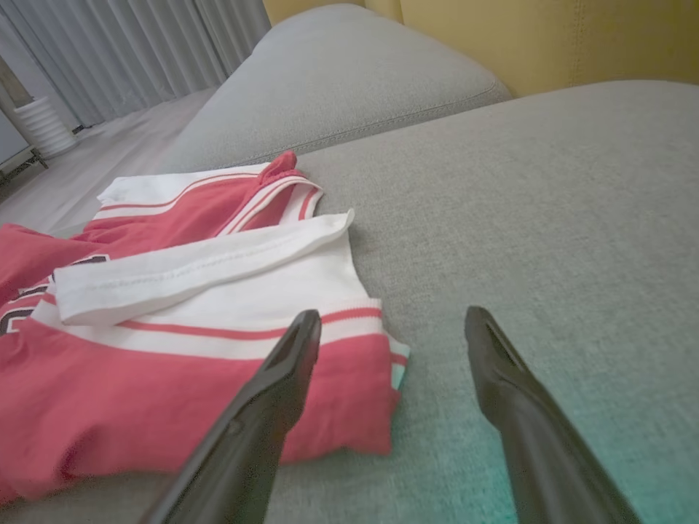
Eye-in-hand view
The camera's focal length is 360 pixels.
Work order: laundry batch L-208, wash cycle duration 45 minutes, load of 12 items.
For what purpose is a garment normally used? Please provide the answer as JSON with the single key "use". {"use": "being worn on the body as clothing"}
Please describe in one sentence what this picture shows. A red and white garment lies on a grey upholstered seat with a yellow backrest, with two dark gripper fingers in the foreground.
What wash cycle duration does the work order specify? 45 minutes
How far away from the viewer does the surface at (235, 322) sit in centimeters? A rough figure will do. 15
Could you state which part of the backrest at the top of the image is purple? None; it is yellow.
